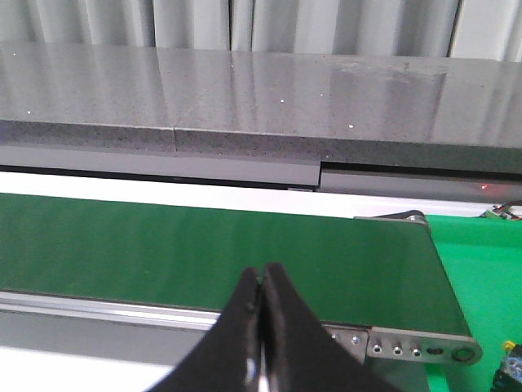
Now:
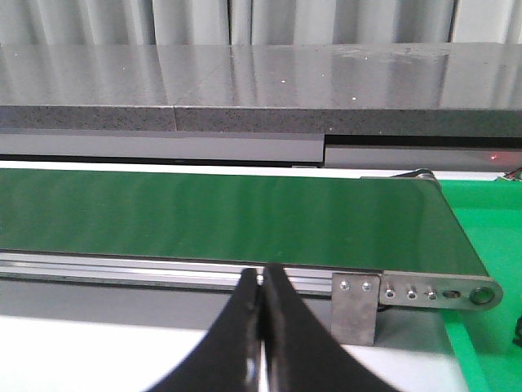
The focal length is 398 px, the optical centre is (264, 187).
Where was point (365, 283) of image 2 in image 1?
[354, 338]
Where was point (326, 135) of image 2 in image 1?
[322, 162]
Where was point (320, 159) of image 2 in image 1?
[316, 183]
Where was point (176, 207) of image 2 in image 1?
[175, 245]
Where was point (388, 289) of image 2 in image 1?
[376, 344]
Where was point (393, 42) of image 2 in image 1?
[392, 54]
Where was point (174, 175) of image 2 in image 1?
[173, 207]
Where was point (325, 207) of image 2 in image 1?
[318, 251]
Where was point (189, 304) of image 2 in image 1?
[185, 340]
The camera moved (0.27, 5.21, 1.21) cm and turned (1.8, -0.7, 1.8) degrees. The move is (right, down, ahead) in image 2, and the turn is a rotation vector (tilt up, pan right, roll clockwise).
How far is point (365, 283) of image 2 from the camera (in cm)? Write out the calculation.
In image 1: (354, 338)
Lens distortion: small
Corrected for the turn = (354, 338) rotated by (-1.8, 0.7, -1.8) degrees = (365, 350)
Disparity in y = 350 − 283 = 67 px
Pixels from centre = 350 − 187 = 163 px
Depth = (focal length × move down − pixels from centre × move ahead) / disparity = (398 × 5.21 − 163 × 1.21) / 67 = (2073.58 − 197.23) / 67 = 1876.35 / 67 = 28.0 cm
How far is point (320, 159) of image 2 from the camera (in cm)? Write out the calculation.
In image 1: (316, 183)
Lens distortion: small
Corrected for the turn = (316, 183) rotated by (-1.8, 0.7, -1.8) degrees = (321, 194)
Disparity in y = 194 − 159 = 35 px
Pixels from centre = 194 − 187 = 7 px
Depth = (focal length × move down − pixels from centre × move ahead) / disparity = (398 × 5.21 − 7 × 1.21) / 35 = (2073.58 − 8.47) / 35 = 2065.11 / 35 = 59.0 cm
